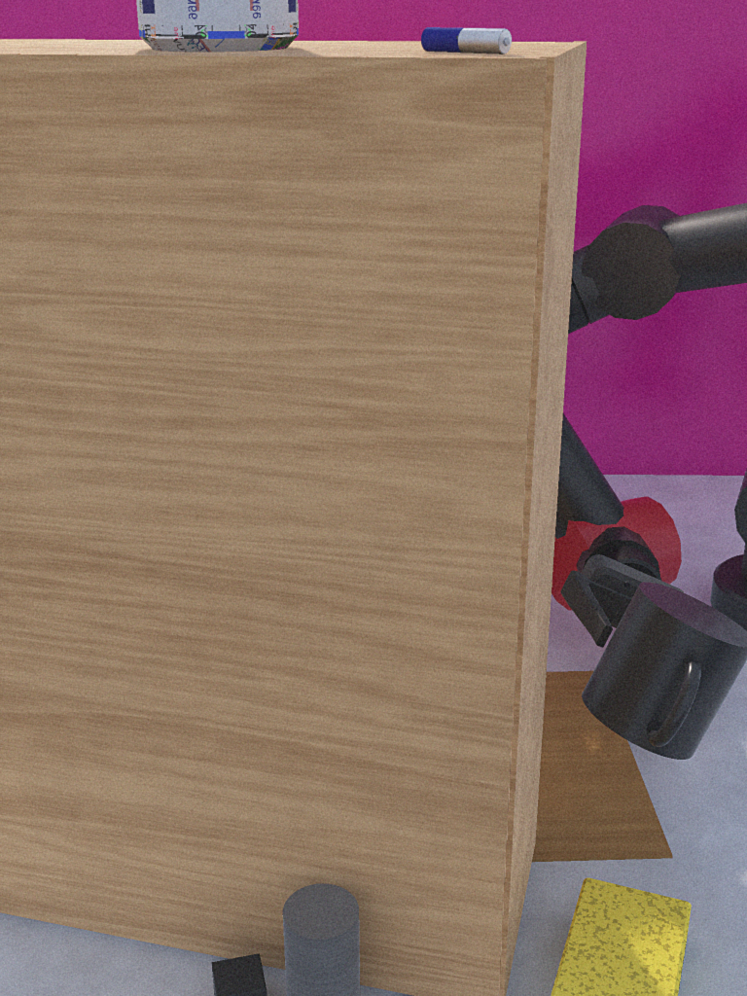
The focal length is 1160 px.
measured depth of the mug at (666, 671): 75.5 cm.
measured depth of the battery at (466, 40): 51.7 cm.
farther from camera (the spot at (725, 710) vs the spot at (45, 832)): The spot at (725, 710).
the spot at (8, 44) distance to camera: 63.5 cm.
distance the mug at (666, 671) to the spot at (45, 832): 41.3 cm.
